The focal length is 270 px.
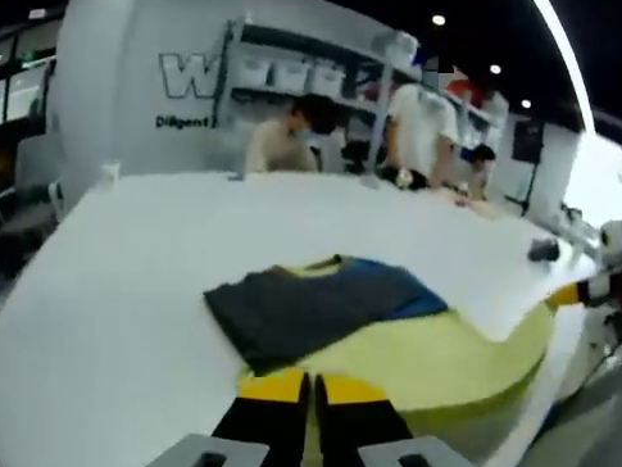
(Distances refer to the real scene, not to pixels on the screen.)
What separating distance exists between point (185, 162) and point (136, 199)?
2066 millimetres

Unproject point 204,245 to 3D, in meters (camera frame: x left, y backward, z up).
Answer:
(0.195, -0.475, -0.020)

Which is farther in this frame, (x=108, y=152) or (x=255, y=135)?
(x=108, y=152)

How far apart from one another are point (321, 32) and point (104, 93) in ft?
7.574

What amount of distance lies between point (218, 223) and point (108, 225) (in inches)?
10.42

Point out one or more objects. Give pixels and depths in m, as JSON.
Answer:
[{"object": "yellow-green template", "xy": [444, 357], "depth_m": 0.286}, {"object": "white table", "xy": [113, 318], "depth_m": 0.265}]

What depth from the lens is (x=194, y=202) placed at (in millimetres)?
684

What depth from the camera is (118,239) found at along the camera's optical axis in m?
0.441

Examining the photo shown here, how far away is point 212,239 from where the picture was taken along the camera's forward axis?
0.505 m

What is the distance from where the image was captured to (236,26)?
5.390 feet

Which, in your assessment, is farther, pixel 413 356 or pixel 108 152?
pixel 108 152

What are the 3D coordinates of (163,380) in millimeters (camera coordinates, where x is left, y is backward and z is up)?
(147, -212, -142)

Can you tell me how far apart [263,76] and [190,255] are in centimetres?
206.9

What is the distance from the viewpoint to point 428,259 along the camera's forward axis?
575 millimetres

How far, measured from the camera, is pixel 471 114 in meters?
3.341

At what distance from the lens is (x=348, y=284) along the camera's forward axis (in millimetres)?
416

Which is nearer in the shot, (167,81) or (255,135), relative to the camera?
(255,135)

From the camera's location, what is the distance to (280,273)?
419 millimetres
